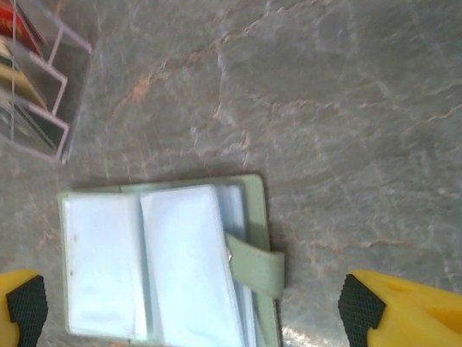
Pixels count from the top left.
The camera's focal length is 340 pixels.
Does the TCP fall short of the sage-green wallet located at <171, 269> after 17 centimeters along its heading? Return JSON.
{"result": false}
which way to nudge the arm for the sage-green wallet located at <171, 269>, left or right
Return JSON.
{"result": "left"}
